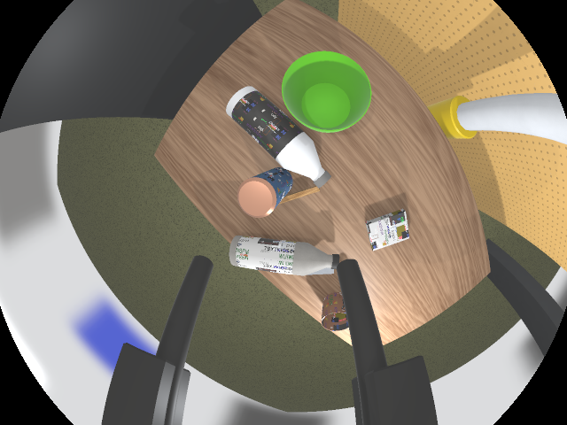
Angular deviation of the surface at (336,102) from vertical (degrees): 90°
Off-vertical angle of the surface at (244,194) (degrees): 89°
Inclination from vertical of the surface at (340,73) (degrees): 9°
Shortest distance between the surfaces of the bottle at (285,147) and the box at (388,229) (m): 0.12 meters
